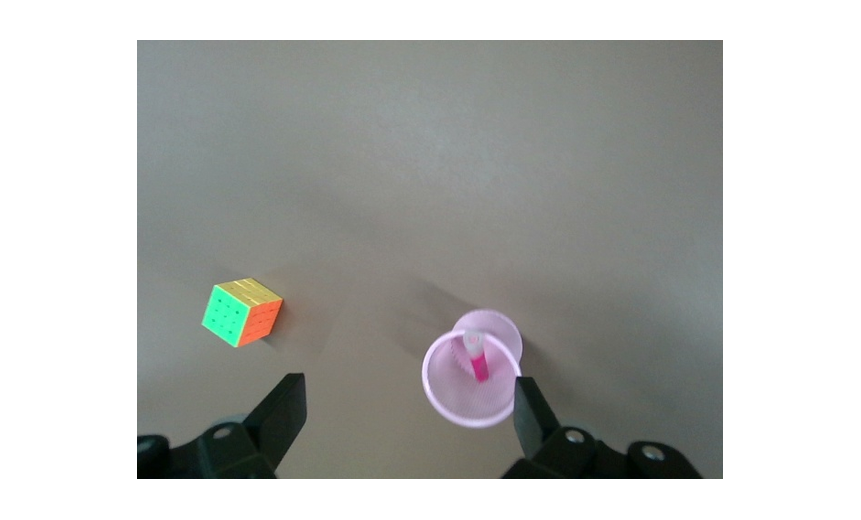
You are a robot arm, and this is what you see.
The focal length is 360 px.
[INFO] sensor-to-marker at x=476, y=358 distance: 32.3 centimeters
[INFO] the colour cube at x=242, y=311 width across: 8.7 centimeters
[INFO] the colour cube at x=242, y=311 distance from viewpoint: 43.1 centimeters
